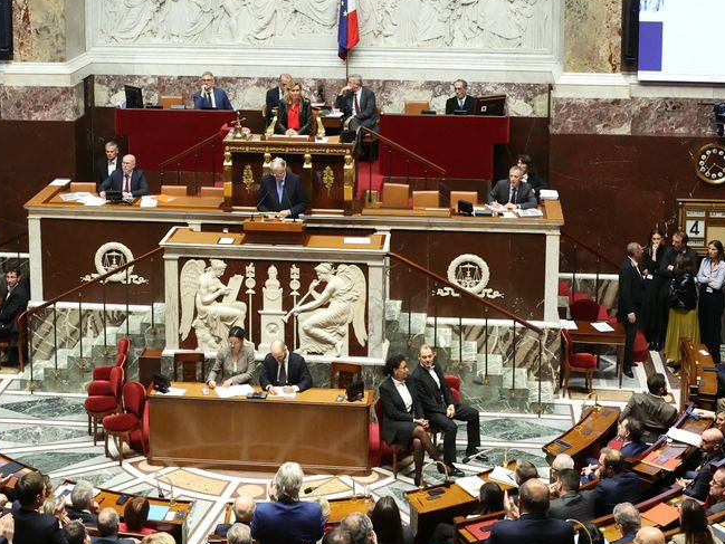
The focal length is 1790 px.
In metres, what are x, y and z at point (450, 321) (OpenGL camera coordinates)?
(0.92, -0.51, -18.61)

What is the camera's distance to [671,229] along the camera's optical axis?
20.9 metres

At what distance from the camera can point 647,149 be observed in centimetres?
2088

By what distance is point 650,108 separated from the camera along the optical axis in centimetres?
2079

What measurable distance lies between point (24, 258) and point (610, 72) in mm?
7323

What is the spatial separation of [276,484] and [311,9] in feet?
40.7

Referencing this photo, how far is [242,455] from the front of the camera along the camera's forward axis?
624 inches

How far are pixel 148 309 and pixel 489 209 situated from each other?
3798 mm

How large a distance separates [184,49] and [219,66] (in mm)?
519

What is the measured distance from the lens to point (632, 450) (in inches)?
537

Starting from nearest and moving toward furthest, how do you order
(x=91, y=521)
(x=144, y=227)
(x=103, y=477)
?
1. (x=91, y=521)
2. (x=103, y=477)
3. (x=144, y=227)

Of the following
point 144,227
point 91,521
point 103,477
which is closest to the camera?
point 91,521

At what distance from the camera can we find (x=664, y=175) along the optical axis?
2090 centimetres

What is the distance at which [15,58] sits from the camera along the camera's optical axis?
71.0ft

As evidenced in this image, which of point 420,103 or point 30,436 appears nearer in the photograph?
point 30,436

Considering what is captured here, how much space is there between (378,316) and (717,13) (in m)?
6.16

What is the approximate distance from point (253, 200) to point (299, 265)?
6.78 feet

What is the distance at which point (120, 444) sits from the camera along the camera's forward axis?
635 inches

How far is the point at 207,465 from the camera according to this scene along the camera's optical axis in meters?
15.9

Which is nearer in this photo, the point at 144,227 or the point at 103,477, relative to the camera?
the point at 103,477

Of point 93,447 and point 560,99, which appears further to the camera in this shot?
point 560,99

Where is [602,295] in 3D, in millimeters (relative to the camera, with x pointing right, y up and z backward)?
(2787, -273, -20828)

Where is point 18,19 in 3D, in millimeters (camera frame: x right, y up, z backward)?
(-4191, 3076, -21640)
